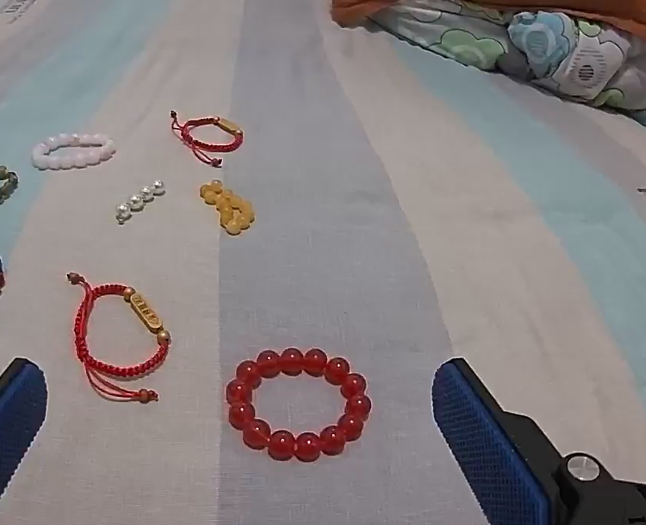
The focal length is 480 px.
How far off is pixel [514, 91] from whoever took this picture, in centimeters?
74.6 centimeters

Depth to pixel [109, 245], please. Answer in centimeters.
30.8 centimeters

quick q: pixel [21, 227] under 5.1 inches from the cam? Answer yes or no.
no

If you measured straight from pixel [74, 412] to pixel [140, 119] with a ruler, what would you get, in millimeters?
340 millimeters

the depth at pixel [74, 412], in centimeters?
21.7 centimeters

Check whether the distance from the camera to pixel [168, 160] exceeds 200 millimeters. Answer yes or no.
yes

